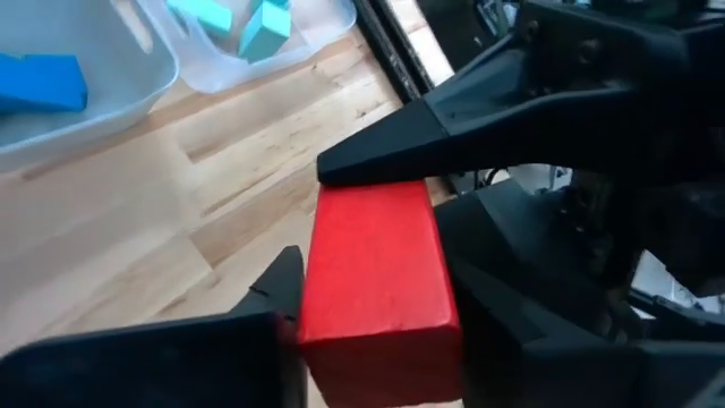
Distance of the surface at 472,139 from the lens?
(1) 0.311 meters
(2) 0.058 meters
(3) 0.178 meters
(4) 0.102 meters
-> 4
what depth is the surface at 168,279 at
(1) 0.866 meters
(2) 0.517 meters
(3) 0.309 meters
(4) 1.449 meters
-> 3
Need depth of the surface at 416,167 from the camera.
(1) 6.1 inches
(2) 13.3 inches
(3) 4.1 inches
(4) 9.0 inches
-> 3
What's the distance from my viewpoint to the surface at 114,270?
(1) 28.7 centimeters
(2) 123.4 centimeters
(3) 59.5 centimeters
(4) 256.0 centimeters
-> 1
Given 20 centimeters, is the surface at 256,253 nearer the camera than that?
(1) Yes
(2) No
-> 2
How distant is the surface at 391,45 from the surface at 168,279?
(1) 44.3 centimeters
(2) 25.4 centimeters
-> 1
